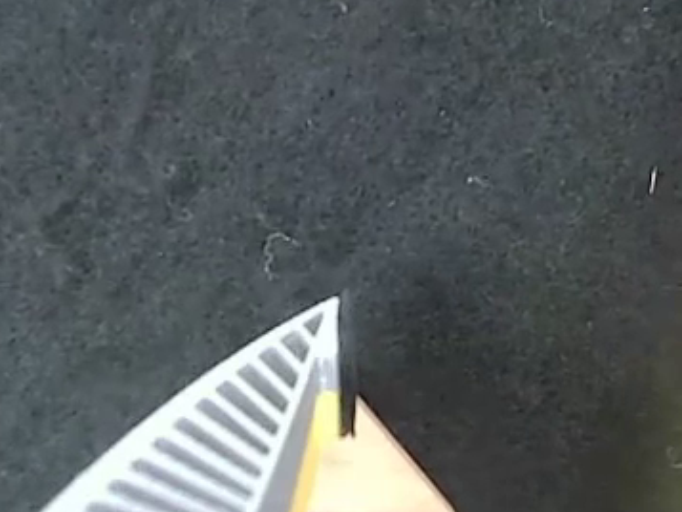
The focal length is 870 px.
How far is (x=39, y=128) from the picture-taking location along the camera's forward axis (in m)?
0.143

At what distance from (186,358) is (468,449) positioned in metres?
0.051

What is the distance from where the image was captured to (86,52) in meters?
0.142

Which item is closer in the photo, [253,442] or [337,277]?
[253,442]

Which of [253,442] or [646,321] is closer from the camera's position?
[253,442]

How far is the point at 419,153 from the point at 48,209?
0.202 ft

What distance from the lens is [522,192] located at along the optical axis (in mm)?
148

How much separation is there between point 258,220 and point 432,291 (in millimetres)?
32

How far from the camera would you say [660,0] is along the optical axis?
0.146m

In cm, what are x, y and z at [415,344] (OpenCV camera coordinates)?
(1.3, 1.5, 15.0)

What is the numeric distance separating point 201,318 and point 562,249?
0.206 feet

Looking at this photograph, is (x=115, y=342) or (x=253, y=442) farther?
(x=115, y=342)

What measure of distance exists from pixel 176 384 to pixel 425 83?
0.066 m

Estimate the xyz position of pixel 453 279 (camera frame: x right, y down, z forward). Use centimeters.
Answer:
(1.9, 0.4, 14.9)

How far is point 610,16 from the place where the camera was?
5.73 inches

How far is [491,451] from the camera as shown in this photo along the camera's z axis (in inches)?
6.03

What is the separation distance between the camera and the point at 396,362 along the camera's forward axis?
15.0cm

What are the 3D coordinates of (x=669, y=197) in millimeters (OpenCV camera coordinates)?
(58, -10, 150)

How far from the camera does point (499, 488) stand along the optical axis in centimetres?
15.4

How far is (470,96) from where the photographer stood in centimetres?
14.6

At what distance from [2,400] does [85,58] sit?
0.188ft
